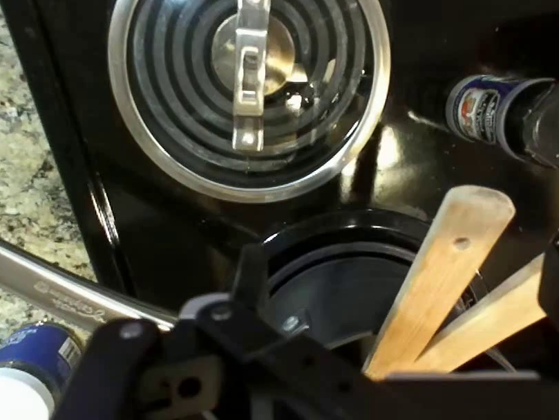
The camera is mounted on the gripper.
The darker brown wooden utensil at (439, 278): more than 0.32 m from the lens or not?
no
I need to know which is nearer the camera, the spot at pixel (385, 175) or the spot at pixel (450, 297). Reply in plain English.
The spot at pixel (450, 297), it seems.
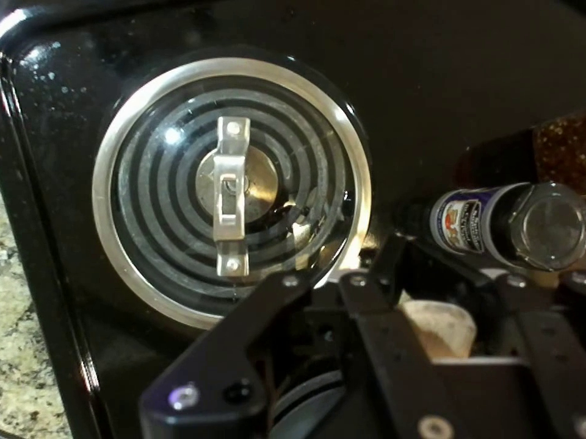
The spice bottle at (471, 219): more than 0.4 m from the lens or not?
no
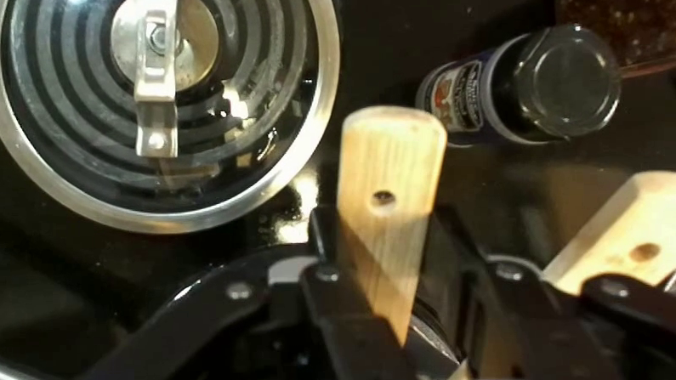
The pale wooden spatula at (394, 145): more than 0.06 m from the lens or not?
yes
